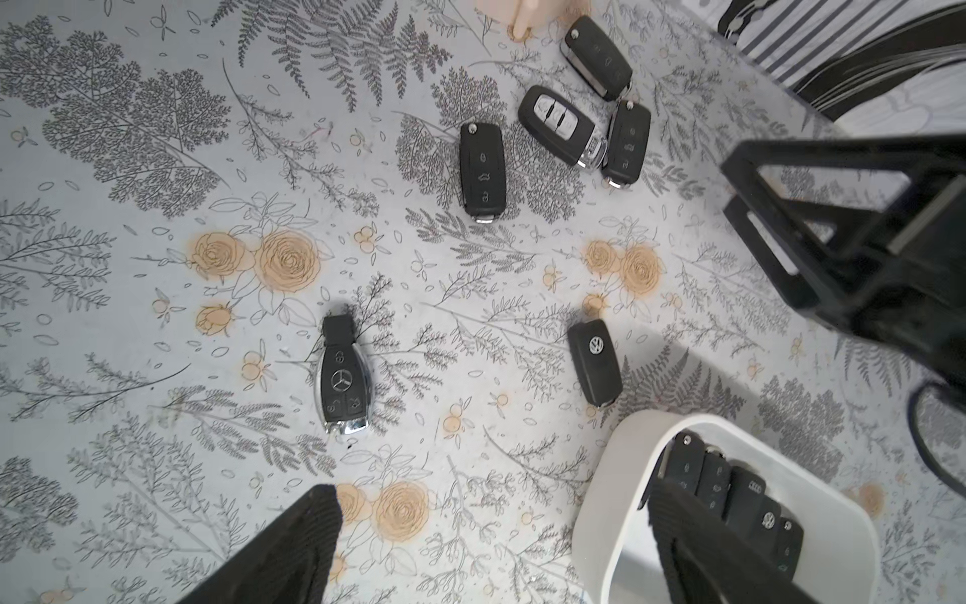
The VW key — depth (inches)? approximately 10.7in
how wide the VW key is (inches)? approximately 1.4in
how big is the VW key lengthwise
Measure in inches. approximately 2.6in
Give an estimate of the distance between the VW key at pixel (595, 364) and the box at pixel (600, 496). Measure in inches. approximately 3.6in
